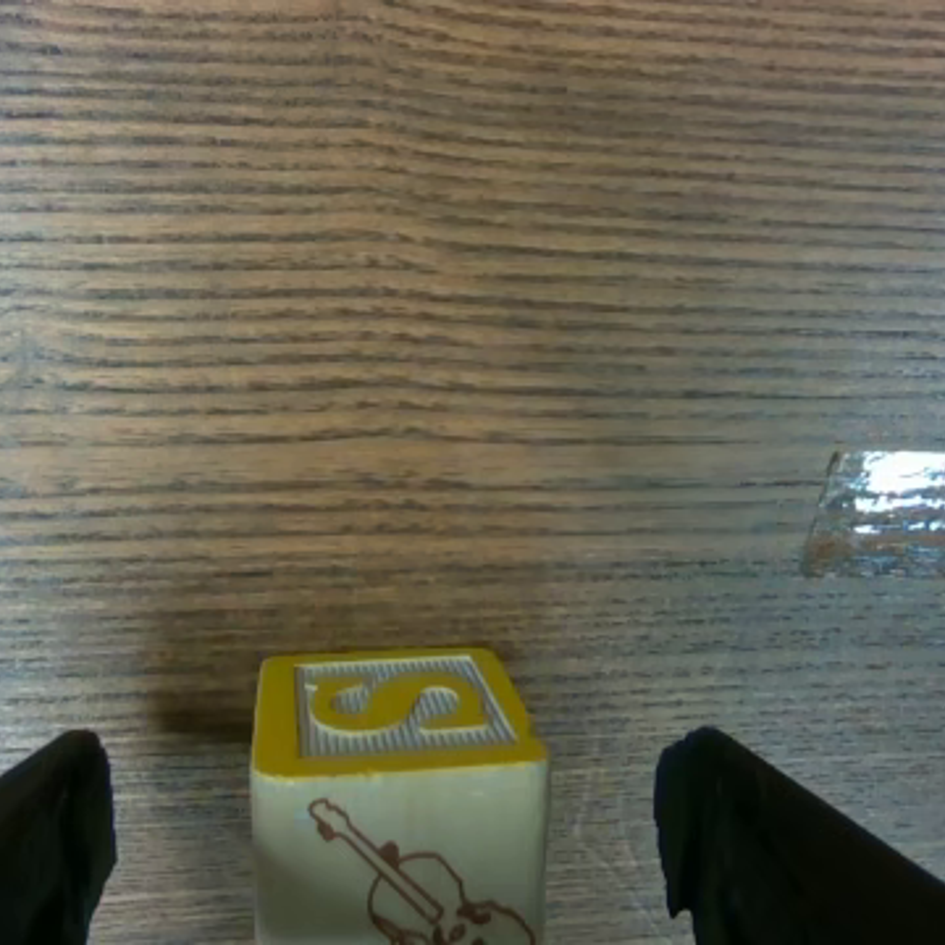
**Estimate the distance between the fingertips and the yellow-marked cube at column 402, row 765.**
Around 0.4 in to the yellow-marked cube at column 402, row 765.

